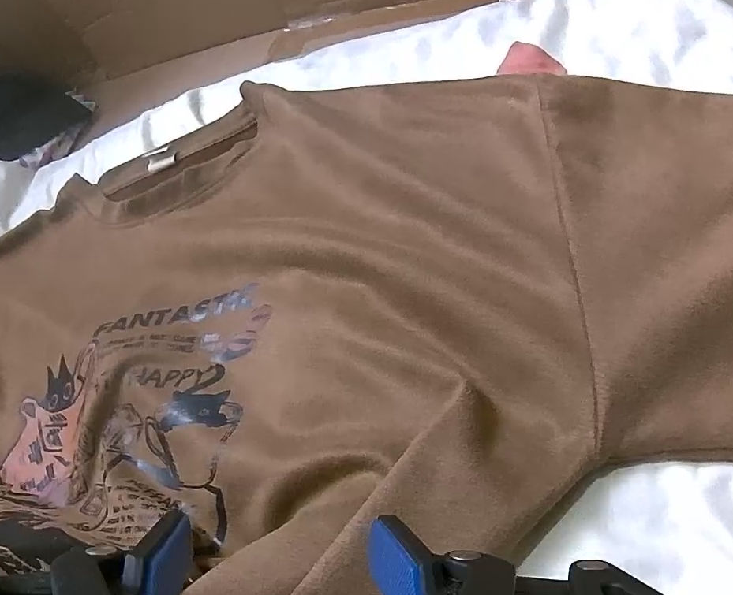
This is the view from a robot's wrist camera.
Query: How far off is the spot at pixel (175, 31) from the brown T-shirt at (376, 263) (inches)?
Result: 19.2 inches.
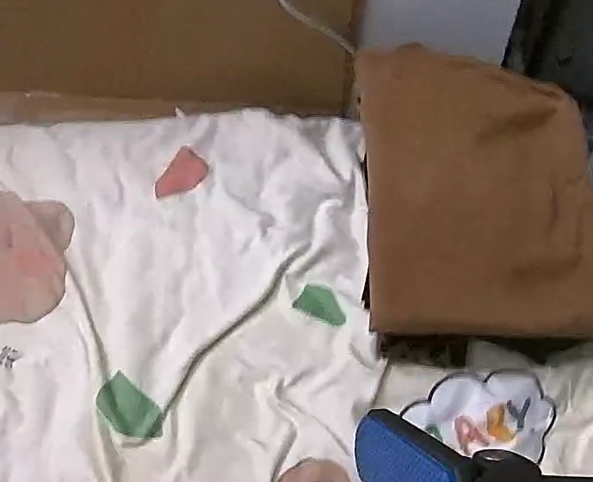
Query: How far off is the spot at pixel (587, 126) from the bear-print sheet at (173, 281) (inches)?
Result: 28.9 inches.
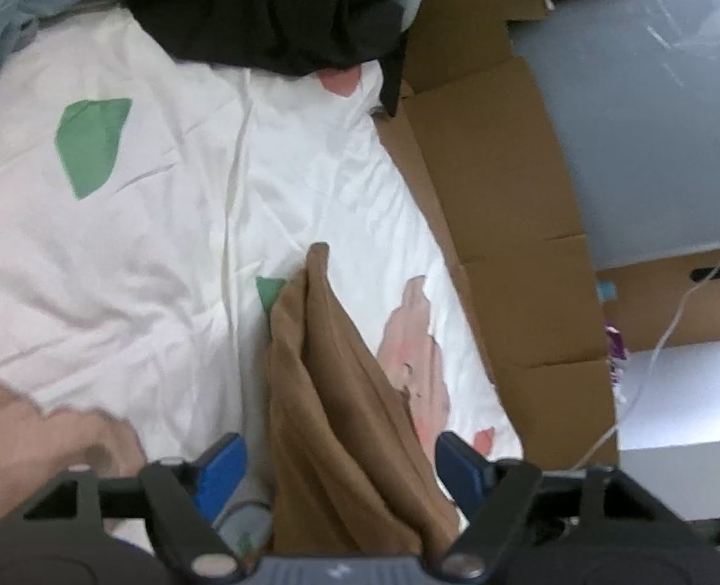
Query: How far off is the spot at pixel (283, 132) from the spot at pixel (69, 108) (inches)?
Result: 7.9 inches.
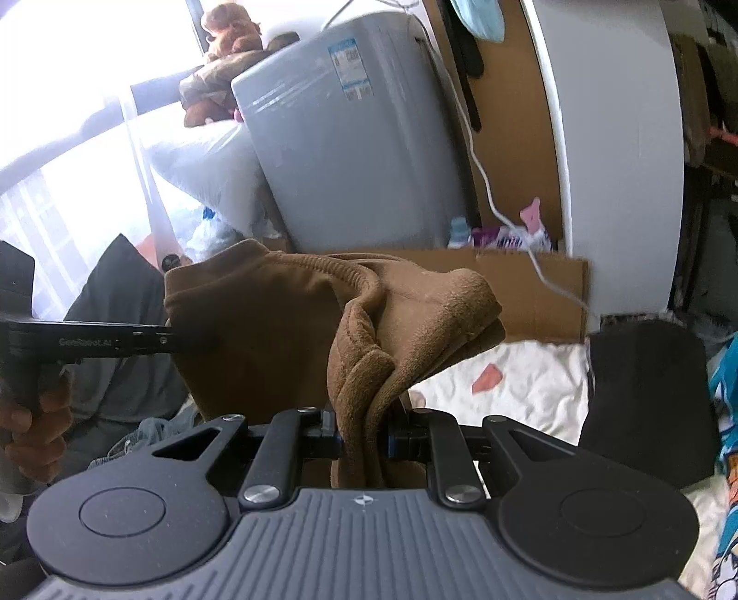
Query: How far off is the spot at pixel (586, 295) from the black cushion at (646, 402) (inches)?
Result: 11.2 inches.
